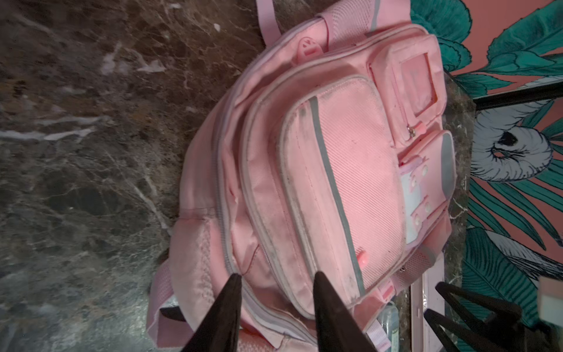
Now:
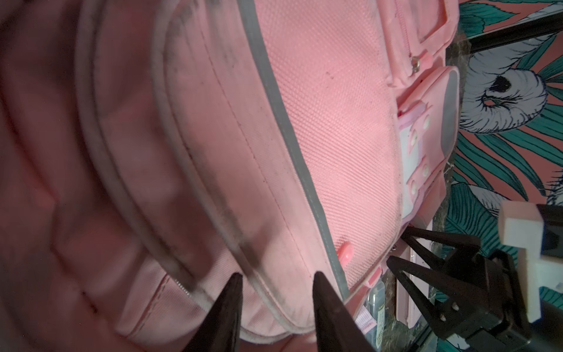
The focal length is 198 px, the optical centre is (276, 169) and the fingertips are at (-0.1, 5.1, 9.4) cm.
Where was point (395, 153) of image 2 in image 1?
[398, 190]
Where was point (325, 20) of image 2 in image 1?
[352, 116]
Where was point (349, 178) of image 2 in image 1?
[366, 205]
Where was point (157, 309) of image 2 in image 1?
[254, 265]
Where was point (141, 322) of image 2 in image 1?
[249, 269]
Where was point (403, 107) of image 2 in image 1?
[404, 159]
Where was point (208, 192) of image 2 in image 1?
[293, 200]
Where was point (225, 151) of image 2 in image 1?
[300, 182]
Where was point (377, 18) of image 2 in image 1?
[383, 109]
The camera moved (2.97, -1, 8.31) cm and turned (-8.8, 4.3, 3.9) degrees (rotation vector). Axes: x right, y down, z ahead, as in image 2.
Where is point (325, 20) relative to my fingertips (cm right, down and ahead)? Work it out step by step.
Match in image 1: (352, 116)
Lens distortion: small
Without the rotation = (352, 116) rotated by (8.8, -4.3, -3.9) degrees = (334, 79)
Shift in y = 79 − 20 = 59 px
Pixels from centre = 79 − 169 = -90 px
Depth = (focal length × move down − pixels from centre × move ahead) / shift = (198 × (-1) − (-90) × 8.31) / 59 = (-198 − (-747.9)) / 59 = 549.9 / 59 = 9.3 cm
Right of the camera ≈ 2.4 cm
Down from the camera ≈ -6.6 cm
From the fingertips = (right, down, depth) − fingertips = (2.4, -6.6, 9.3) − (-0.1, 5.1, 9.4) = (2.5, -11.7, -0.1) cm
Between the fingers? no
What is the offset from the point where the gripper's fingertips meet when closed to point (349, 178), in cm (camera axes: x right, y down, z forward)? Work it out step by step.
Match in image 1: (366, 205)
Lens distortion: small, but non-square pixels can throw off triangulation
Estimated depth ≈ 13.9 cm
Right of the camera = (x − centre x) × depth / focal length = (349 − 276) × 13.9 / 198 = 5.1 cm
Down from the camera = (y − centre y) × depth / focal length = (178 − 169) × 13.9 / 198 = 0.6 cm
From the fingertips = (right, down, depth) − fingertips = (5.1, 0.6, 13.9) − (-0.1, 5.1, 9.4) = (5.2, -4.5, 4.5) cm
Between the fingers? no
